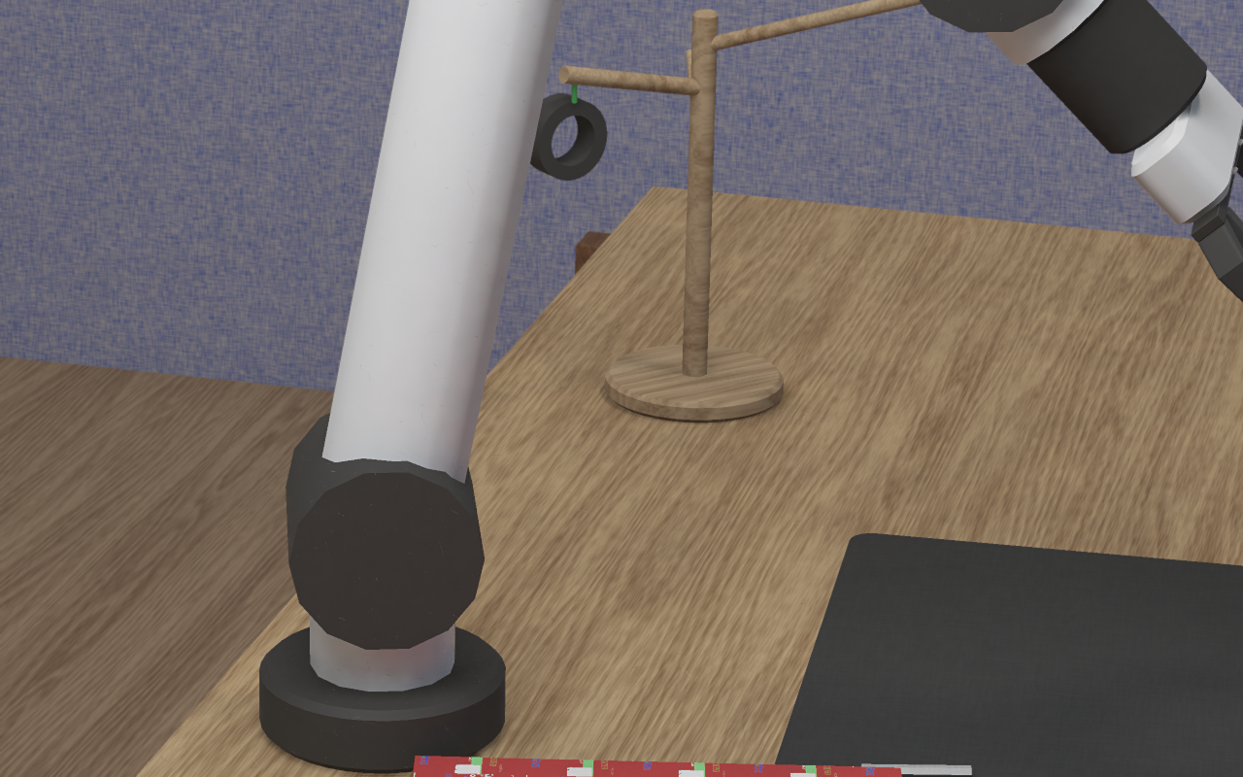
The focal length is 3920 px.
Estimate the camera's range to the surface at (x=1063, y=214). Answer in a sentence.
That's 16.0 feet.

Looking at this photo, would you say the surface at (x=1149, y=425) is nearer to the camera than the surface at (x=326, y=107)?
Yes.

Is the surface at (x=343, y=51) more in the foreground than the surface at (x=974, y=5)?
No.

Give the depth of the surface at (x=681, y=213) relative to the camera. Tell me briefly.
9.4 feet from the camera.

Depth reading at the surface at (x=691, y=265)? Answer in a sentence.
The depth is 8.1 feet.

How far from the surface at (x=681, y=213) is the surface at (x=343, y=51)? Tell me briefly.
Close to 7.3 feet.

